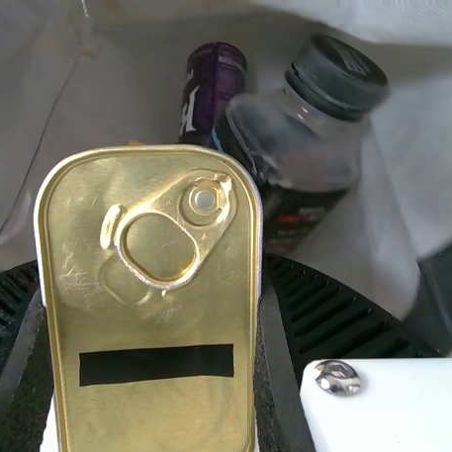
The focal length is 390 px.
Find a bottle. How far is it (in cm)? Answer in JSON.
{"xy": [295, 135], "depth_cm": 16.9}
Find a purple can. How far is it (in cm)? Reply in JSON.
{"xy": [216, 66], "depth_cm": 32.0}
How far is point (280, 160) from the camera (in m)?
0.170
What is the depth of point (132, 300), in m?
0.096
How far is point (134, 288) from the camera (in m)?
0.096
